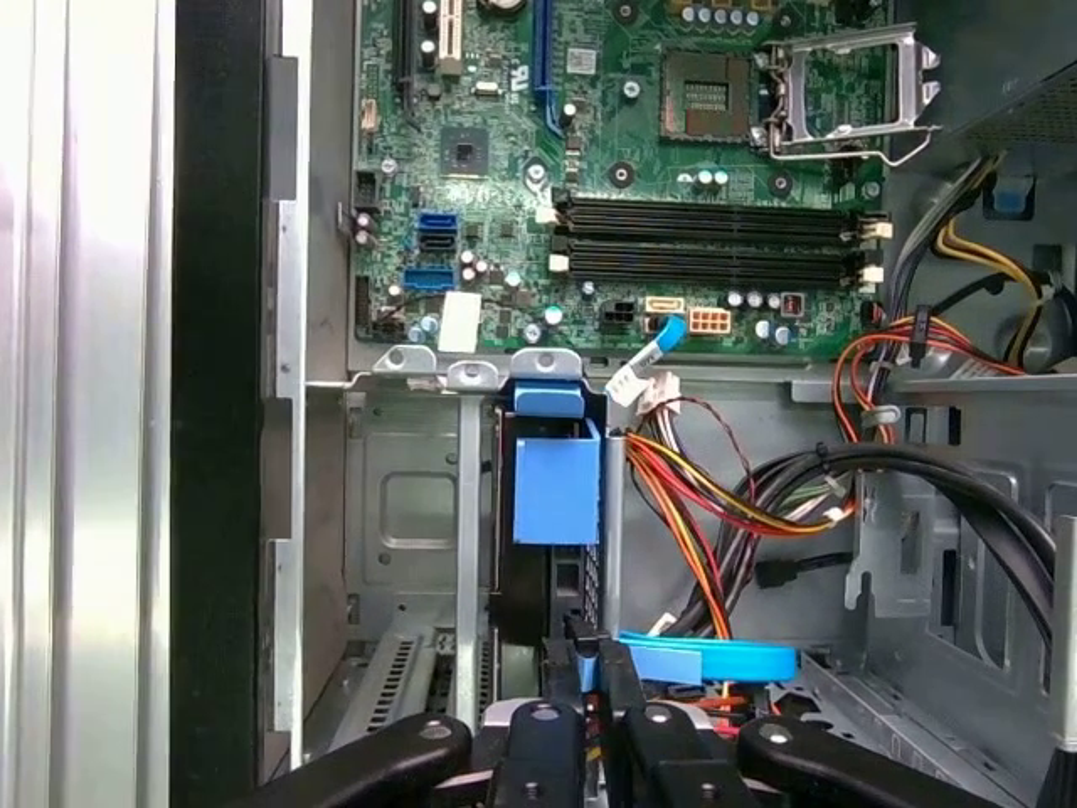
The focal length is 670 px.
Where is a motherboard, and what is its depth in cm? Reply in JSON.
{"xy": [566, 164], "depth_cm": 30.6}
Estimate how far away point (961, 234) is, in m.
0.328
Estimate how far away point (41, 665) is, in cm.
31.4
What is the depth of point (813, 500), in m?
0.288
